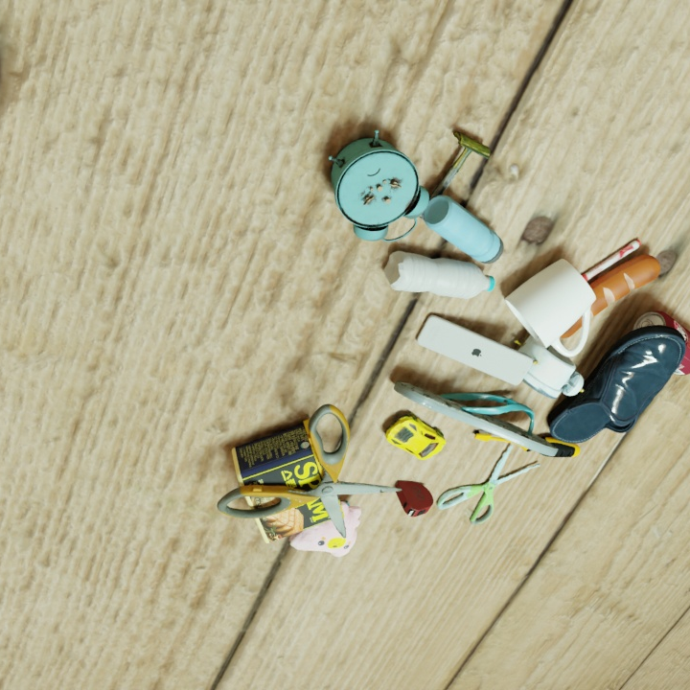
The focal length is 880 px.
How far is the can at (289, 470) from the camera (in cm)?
111.2
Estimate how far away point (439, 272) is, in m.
1.00
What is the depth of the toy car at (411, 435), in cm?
119.9
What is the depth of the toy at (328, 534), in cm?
121.5
